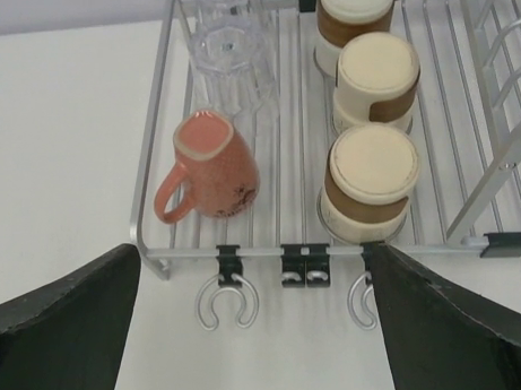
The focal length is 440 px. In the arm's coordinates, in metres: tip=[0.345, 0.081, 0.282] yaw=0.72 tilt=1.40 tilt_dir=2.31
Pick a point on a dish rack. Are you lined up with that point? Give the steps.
Dish rack: at (518, 131)
Going straight down, the gripper lands at: (296, 371)
Error right in the image: about 0.118 m
Error up in the image: about 0.069 m
Image right, in the arm's axes = (cos(yaw), sin(yaw)) = (cos(0.72), sin(0.72)) = (0.752, 0.659)
Image up, in the arm's axes = (-sin(yaw), cos(yaw)) = (-0.659, 0.752)
Move = error right * image right + error up * image up = 0.118 * (0.752, 0.659) + 0.069 * (-0.659, 0.752) = (0.043, 0.130) m
Target = tip + move = (0.345, 0.081) + (0.043, 0.130) = (0.388, 0.211) m
Distance to move = sqrt(0.043^2 + 0.130^2) = 0.137 m
Lined up (within 0.02 m)? 0.137 >= 0.02, so no
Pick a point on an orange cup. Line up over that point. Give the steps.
Orange cup: at (216, 169)
Going straight down, the gripper lands at: (296, 371)
Error right in the image: about -0.050 m
Error up in the image: about 0.129 m
Image right, in the arm's axes = (cos(yaw), sin(yaw)) = (cos(0.72), sin(0.72)) = (0.752, 0.659)
Image up, in the arm's axes = (-sin(yaw), cos(yaw)) = (-0.659, 0.752)
Move = error right * image right + error up * image up = -0.050 * (0.752, 0.659) + 0.129 * (-0.659, 0.752) = (-0.123, 0.064) m
Target = tip + move = (0.345, 0.081) + (-0.123, 0.064) = (0.222, 0.145) m
Distance to move = sqrt((-0.123)^2 + 0.064^2) = 0.139 m
Lined up before moving (within 0.02 m)? 0.139 >= 0.02, so no
